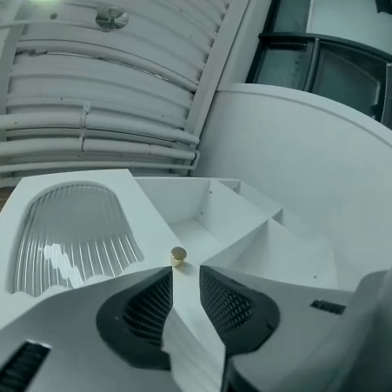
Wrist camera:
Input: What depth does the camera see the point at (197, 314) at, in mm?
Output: 118
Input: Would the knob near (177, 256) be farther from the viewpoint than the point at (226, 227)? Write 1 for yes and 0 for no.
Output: 0
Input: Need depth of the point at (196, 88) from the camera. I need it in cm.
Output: 126.8
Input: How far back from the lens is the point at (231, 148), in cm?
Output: 118.3
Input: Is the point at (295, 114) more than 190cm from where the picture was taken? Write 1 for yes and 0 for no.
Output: 0
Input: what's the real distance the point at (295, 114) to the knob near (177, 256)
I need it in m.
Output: 1.197
